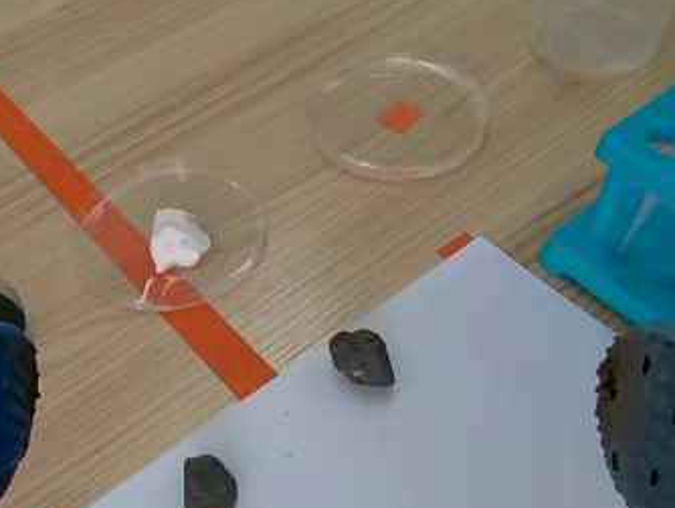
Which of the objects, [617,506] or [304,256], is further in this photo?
[304,256]

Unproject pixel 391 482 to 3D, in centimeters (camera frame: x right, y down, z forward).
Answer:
(2.0, 8.6, 29.4)

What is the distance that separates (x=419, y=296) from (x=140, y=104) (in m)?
0.20

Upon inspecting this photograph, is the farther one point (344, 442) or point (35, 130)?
point (35, 130)

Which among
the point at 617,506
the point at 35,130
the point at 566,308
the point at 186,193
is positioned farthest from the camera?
the point at 35,130

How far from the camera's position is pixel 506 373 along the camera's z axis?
0.33m

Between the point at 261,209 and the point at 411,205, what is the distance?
0.236 ft

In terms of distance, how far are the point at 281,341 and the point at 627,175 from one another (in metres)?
0.15

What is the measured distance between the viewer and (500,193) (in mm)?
399

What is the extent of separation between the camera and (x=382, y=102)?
1.466ft

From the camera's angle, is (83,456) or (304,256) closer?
(83,456)

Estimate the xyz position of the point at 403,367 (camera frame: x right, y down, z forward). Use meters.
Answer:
(0.027, 0.047, 0.330)

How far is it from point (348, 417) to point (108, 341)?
111mm

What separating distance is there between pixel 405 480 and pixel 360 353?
52 millimetres

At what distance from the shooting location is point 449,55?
0.47 m

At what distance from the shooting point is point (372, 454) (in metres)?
0.30

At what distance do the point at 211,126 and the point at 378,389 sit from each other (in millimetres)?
187

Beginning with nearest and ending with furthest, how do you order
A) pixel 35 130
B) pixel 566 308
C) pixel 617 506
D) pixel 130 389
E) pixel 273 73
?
pixel 617 506 → pixel 130 389 → pixel 566 308 → pixel 35 130 → pixel 273 73

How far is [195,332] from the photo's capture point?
34.1 cm

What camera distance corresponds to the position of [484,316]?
0.35 metres

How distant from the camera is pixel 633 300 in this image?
336 millimetres

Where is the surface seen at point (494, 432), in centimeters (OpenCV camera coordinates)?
(6.0, 6.9, 30.9)

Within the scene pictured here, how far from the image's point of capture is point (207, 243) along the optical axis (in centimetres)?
36.7
